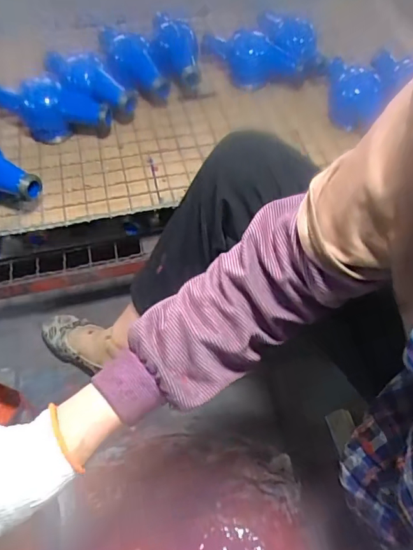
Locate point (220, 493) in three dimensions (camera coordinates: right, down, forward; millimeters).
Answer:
(21, 326, 667)

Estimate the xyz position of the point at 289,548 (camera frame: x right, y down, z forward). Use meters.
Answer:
(0.120, 0.394, 0.634)

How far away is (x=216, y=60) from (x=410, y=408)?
0.76m

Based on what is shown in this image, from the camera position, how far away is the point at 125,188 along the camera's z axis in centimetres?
78.4

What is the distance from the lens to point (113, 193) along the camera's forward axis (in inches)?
30.60

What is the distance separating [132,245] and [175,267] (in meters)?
0.34

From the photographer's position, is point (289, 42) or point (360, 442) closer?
point (360, 442)

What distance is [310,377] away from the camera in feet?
2.39

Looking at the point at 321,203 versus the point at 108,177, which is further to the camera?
the point at 108,177

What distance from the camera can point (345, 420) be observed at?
2.390ft

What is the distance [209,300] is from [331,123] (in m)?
0.59

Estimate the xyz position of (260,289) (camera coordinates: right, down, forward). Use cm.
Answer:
(4.3, 1.2, 36.1)

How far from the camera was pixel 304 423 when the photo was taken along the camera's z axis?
712mm

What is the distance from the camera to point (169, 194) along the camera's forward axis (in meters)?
0.77

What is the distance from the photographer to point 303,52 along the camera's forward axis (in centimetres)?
87.1

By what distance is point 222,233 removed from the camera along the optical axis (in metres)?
0.52

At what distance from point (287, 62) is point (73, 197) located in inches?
18.26

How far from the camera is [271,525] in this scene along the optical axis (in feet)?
2.13

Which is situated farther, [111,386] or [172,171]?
[172,171]

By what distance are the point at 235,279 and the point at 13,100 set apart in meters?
0.70

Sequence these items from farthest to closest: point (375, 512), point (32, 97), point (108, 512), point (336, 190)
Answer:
point (32, 97) > point (108, 512) > point (375, 512) > point (336, 190)

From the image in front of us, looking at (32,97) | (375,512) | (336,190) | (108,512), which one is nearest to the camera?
(336,190)

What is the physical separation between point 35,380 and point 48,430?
468 mm
